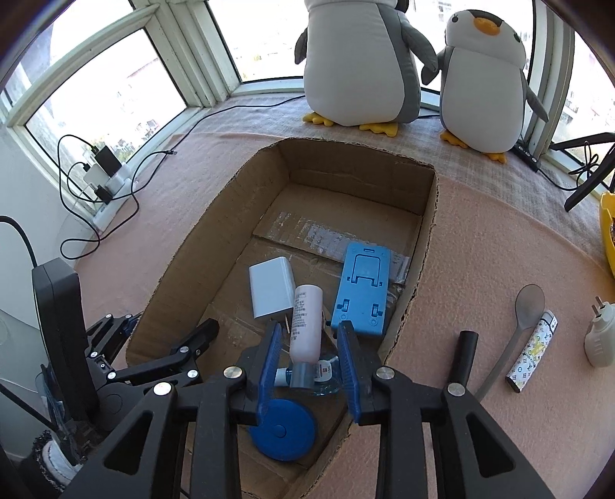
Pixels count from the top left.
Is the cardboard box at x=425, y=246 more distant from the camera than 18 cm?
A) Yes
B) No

B)

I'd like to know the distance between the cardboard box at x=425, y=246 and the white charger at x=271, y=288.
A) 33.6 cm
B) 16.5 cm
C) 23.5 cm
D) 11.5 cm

D)

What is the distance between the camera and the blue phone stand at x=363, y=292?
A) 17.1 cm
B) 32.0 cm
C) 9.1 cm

A)

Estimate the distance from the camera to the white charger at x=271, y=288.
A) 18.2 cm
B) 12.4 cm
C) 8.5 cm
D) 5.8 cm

A)

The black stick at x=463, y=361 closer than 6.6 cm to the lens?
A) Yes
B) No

B)

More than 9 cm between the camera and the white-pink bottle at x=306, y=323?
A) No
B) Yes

B)

